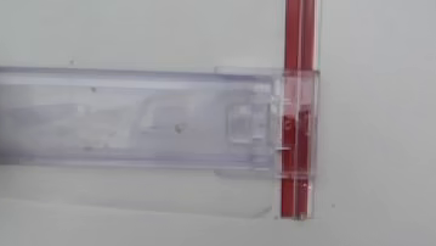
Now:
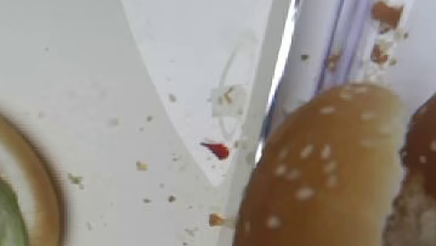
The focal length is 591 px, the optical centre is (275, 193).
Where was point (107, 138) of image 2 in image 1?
out of view
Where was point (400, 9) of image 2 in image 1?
out of view
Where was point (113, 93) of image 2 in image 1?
out of view
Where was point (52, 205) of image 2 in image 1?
out of view
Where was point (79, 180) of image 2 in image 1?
out of view
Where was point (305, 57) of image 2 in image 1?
out of view
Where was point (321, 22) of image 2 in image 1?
out of view
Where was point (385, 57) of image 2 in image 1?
out of view
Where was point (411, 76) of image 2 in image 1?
out of view
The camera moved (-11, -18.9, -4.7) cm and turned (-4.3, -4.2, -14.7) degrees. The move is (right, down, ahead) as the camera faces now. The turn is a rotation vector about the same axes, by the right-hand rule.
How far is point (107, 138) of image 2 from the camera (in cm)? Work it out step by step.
Match in image 1: out of view, so can't triangulate
Depth by eye: about 22.4 cm
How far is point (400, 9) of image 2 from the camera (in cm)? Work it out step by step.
Match in image 1: out of view, so can't triangulate
Depth by eye: about 19.9 cm
